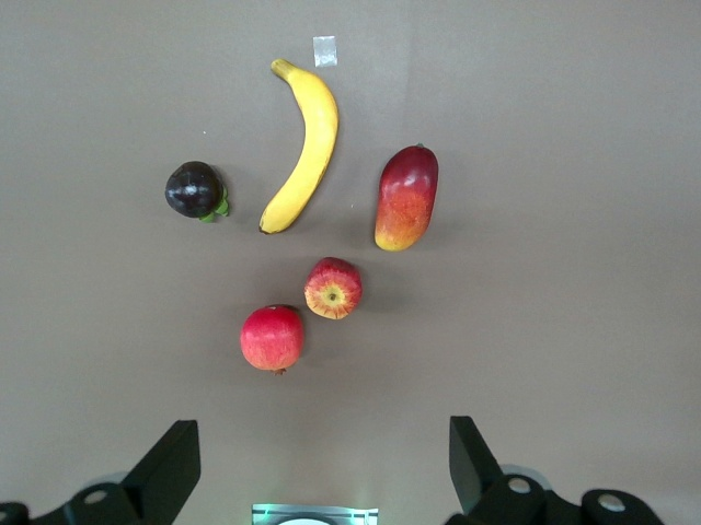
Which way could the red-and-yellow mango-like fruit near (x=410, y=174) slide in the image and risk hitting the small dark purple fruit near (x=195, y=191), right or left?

left

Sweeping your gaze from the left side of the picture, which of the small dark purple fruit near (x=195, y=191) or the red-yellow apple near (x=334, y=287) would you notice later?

the red-yellow apple

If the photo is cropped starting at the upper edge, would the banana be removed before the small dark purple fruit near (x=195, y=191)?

yes

